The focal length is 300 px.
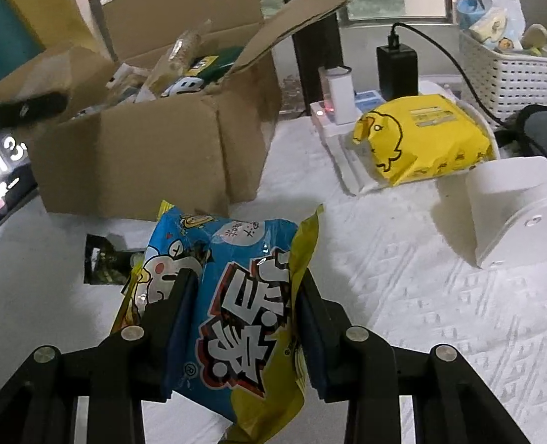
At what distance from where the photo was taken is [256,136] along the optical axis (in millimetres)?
311

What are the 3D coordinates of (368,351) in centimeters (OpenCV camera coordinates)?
(2.6, 3.4, 7.3)

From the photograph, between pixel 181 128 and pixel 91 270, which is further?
pixel 91 270

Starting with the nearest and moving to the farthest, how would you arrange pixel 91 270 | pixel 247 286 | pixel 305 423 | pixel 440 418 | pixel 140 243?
pixel 440 418
pixel 247 286
pixel 305 423
pixel 91 270
pixel 140 243

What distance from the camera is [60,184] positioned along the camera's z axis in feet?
0.94

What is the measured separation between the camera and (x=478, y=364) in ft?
0.50

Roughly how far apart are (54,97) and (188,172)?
0.415ft

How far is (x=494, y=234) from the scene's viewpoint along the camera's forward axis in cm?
15.6

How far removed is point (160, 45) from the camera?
40.0 centimetres

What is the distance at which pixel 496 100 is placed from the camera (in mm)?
236

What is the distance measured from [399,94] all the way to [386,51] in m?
0.05

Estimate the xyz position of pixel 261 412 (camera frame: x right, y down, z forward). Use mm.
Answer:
(-2, 65, 89)

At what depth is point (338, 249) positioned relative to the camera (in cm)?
24.8

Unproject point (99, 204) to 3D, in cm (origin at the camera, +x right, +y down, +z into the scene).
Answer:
(-18.7, -1.6, 28.9)

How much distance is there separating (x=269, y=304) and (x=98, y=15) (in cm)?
212.0

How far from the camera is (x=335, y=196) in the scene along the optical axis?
289 mm

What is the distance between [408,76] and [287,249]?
11.65 inches

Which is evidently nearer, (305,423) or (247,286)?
(247,286)

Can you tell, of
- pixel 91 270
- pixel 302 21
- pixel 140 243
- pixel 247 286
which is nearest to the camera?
pixel 247 286

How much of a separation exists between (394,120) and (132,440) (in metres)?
0.26

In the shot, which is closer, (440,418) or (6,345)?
(440,418)

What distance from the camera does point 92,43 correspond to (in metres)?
0.39

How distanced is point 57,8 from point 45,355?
53.2 centimetres
